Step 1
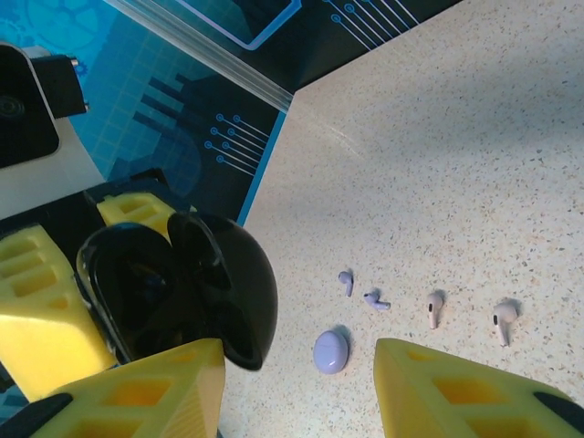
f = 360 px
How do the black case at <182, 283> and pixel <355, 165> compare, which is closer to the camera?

the black case at <182, 283>

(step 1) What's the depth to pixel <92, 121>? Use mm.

around 734 mm

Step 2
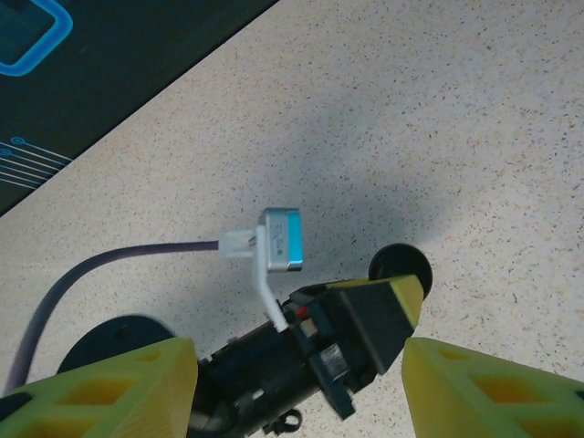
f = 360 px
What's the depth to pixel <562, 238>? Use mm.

around 296 mm

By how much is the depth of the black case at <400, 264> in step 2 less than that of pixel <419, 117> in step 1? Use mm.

198 mm

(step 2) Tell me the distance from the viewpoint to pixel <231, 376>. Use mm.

around 203 mm

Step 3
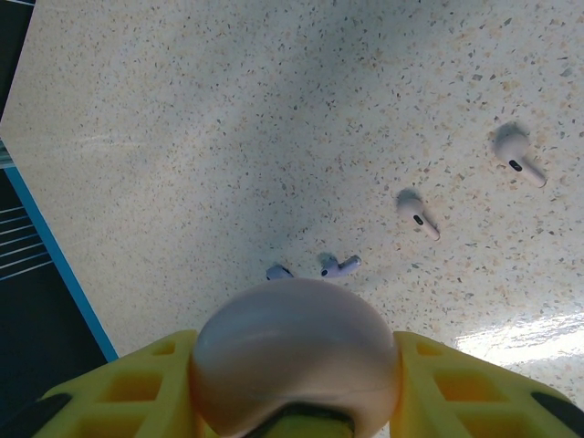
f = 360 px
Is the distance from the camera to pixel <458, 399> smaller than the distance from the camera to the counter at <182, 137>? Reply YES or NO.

YES

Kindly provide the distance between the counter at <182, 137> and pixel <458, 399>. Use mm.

around 329 mm

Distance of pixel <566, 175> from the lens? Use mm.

around 187 mm

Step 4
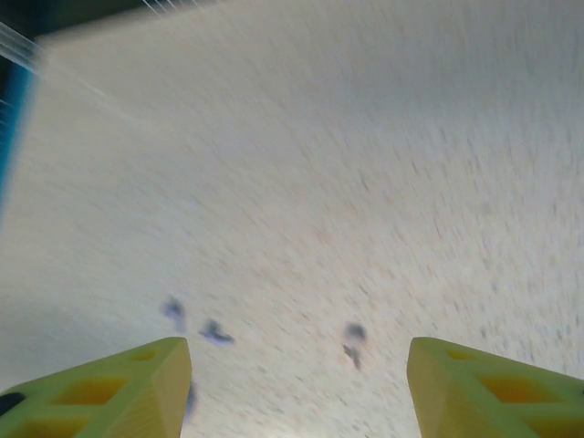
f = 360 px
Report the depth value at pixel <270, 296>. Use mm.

around 349 mm

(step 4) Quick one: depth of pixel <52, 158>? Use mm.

around 547 mm

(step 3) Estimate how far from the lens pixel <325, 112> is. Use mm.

around 253 mm

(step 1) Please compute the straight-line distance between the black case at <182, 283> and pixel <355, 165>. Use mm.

around 482 mm

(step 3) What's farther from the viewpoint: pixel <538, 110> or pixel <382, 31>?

pixel <382, 31>

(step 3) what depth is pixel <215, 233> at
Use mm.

around 355 mm

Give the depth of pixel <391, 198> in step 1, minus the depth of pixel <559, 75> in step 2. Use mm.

136 mm

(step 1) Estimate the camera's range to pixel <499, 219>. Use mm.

around 325 mm

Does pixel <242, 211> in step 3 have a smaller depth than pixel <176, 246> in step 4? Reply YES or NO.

YES

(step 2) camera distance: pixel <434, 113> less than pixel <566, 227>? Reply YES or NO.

NO

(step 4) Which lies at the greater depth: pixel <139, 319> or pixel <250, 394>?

pixel <139, 319>

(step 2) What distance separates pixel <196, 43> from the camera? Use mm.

around 505 mm

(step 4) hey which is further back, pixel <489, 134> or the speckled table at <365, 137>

the speckled table at <365, 137>

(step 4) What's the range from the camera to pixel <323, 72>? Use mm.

around 376 mm

